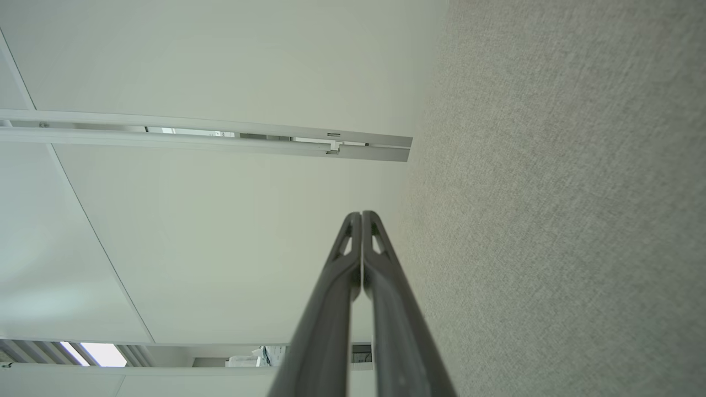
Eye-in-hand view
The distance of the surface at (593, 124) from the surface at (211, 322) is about 1.396 m.
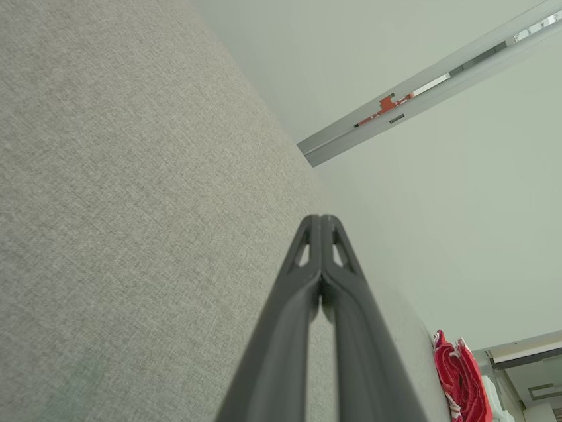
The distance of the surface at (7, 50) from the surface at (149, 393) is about 0.202 m.
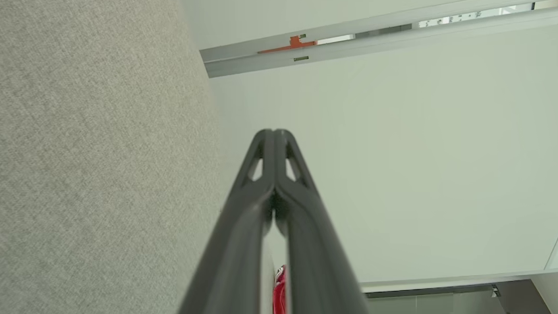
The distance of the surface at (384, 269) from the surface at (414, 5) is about 0.941 m.
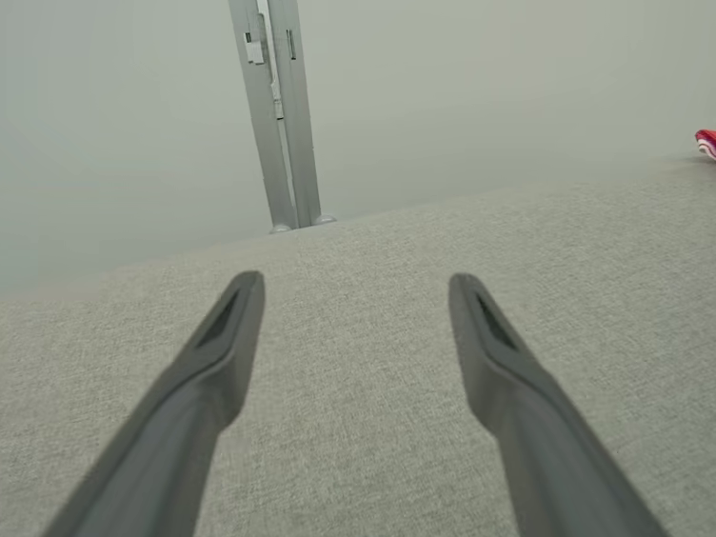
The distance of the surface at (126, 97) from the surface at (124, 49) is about 0.055 m.
